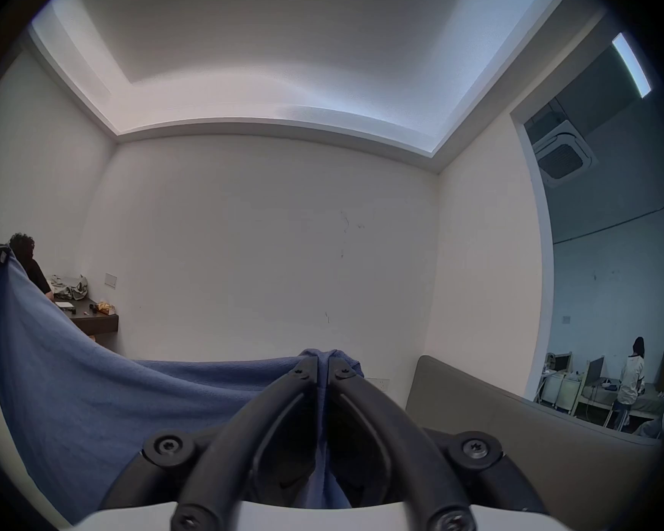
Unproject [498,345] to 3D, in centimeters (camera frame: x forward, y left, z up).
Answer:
(70.3, -71.4, -33.5)

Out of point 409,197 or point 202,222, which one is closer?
point 202,222

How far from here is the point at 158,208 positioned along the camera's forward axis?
4.170 ft

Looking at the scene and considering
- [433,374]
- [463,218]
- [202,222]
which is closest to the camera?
[433,374]

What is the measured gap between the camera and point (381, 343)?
50.71 inches

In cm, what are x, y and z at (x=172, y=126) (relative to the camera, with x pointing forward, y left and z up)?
(123.1, 132.4, 118.1)

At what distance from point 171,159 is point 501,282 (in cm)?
238.0

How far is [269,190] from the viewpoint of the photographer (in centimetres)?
136.3

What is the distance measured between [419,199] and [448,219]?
264 millimetres

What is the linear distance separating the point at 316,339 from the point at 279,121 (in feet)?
4.912

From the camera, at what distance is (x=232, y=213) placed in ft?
4.322

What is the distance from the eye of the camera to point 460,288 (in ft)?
3.556

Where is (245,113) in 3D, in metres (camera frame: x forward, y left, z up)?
(1.332, 0.664, 1.193)

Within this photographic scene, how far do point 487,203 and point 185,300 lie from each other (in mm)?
1910

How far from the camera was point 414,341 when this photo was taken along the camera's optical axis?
1308 mm

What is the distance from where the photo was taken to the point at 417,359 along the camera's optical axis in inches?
50.77

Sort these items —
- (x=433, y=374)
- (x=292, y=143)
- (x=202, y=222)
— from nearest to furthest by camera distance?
(x=433, y=374)
(x=202, y=222)
(x=292, y=143)

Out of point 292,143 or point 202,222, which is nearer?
point 202,222

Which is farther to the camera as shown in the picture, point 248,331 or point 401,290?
point 401,290

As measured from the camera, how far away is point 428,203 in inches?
57.79

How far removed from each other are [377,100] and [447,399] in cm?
201.4

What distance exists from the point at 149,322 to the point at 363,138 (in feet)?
6.608

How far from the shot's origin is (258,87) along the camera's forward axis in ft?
4.489
